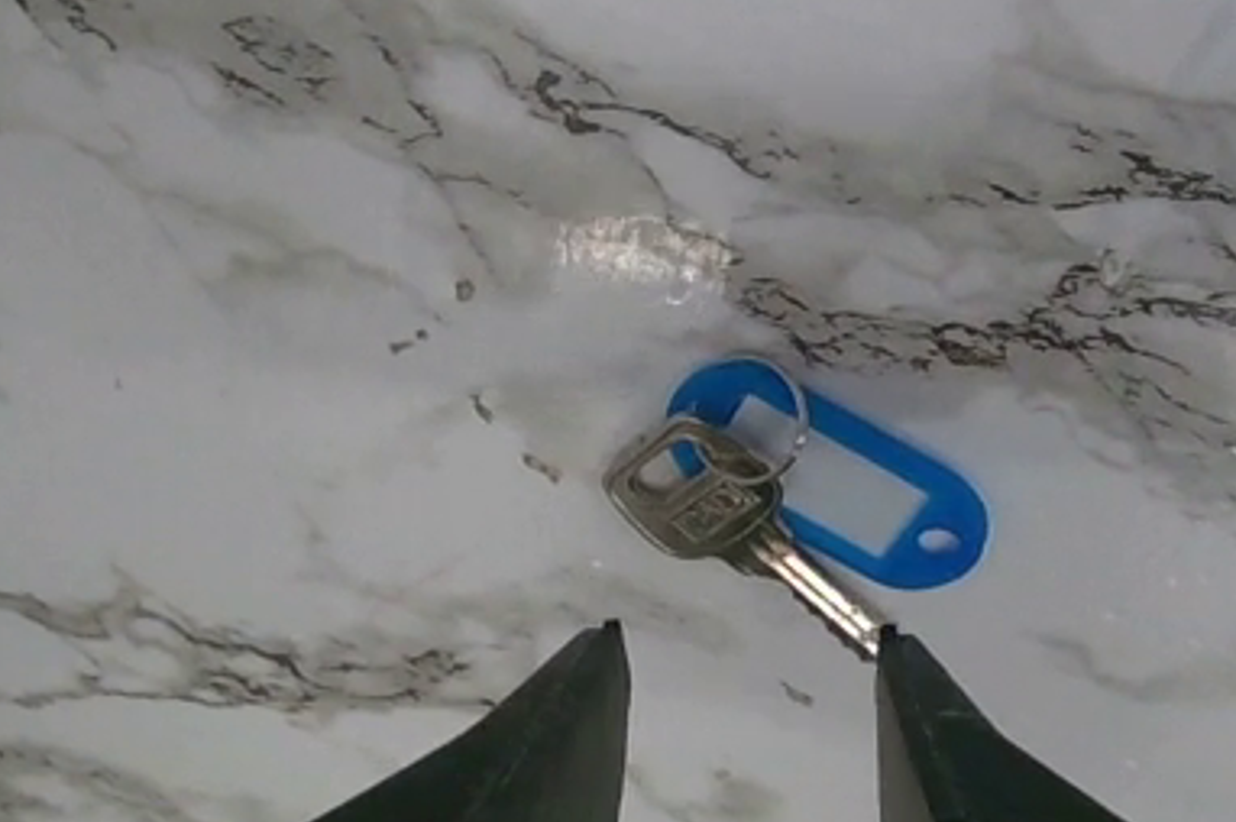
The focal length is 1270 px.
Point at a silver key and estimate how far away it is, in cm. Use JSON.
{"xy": [719, 512], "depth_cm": 18.3}
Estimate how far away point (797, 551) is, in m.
0.187
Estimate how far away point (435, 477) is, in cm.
18.9
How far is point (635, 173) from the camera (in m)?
0.162
